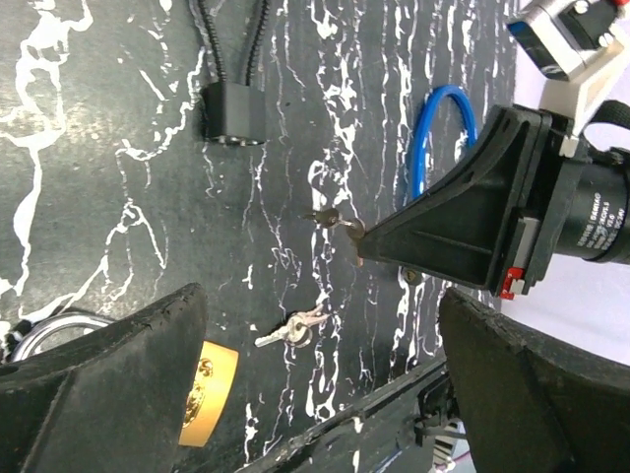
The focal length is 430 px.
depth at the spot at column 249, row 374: 11.3 inches
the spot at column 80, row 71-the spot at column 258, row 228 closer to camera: The spot at column 80, row 71
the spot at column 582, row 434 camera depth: 2.4 inches
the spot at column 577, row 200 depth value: 8.5 inches
